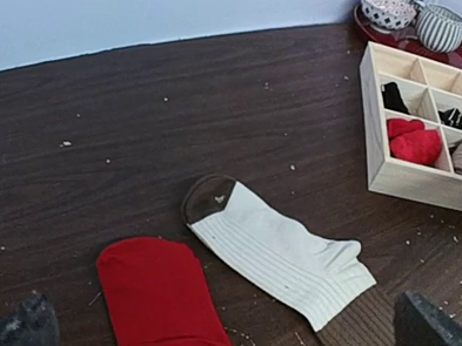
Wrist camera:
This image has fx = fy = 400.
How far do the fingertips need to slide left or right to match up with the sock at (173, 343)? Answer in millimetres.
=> left: 38
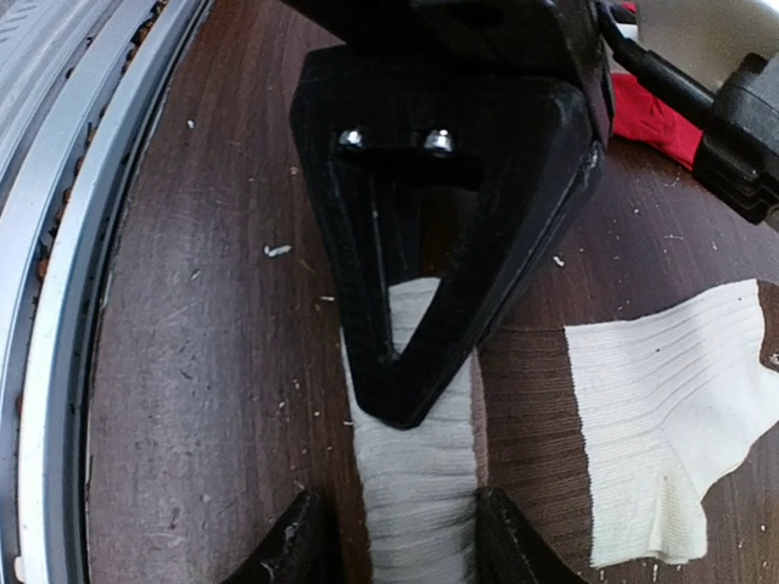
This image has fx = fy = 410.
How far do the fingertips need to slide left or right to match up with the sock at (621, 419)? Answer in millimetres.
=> right: 78
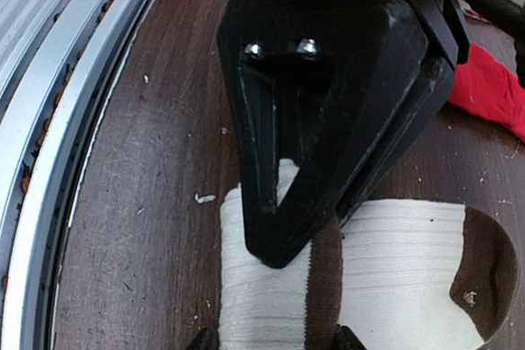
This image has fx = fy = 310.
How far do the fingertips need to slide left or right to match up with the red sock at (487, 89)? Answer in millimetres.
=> right: 162
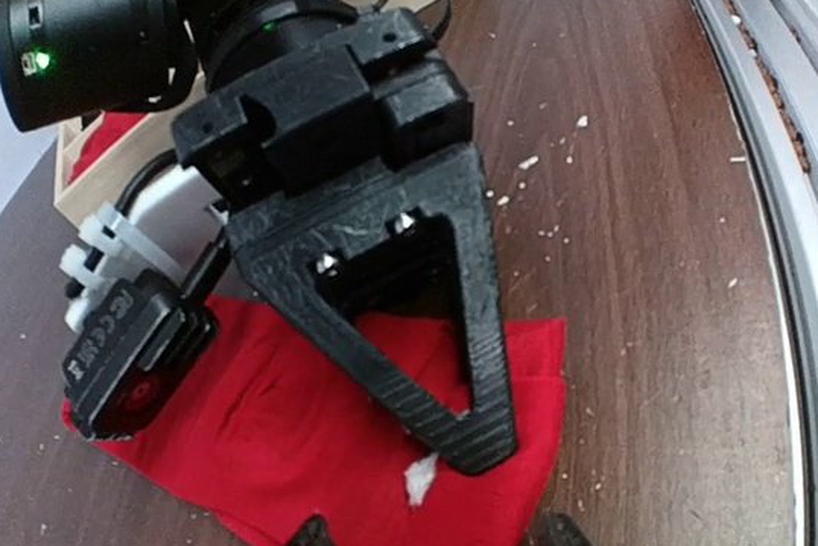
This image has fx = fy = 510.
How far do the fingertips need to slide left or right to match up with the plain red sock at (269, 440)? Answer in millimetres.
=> left: 54
